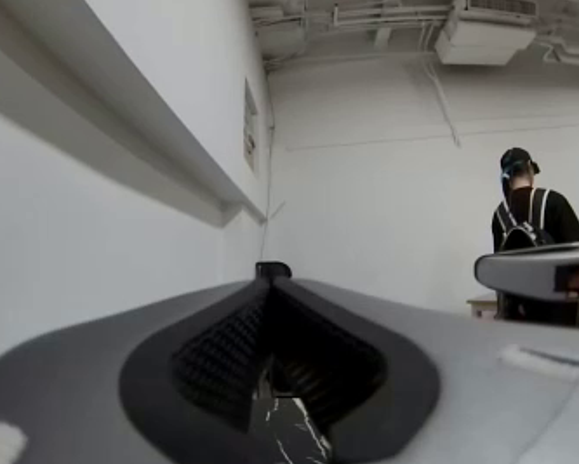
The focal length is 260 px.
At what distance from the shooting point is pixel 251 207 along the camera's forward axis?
1.561m

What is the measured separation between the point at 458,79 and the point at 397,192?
1458 mm

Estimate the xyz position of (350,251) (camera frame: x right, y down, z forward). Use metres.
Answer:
(0.461, 0.153, 2.043)

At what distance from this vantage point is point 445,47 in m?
1.852

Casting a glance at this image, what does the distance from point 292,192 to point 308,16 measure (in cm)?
146.2

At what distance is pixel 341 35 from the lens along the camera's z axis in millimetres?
2045

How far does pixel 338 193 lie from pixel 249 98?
102.6cm

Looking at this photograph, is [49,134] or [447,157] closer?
[49,134]

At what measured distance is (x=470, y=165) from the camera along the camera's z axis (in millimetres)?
2068

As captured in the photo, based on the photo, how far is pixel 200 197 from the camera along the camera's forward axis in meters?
1.112

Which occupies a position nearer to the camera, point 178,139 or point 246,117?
point 178,139

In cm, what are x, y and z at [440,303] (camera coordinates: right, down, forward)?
(115.3, 59.0, 197.0)

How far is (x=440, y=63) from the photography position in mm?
2178

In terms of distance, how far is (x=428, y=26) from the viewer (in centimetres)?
184.3

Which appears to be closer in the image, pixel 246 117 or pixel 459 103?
pixel 246 117

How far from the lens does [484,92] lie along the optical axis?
2.134 meters

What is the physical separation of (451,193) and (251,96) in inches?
70.50

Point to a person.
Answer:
[534, 218]
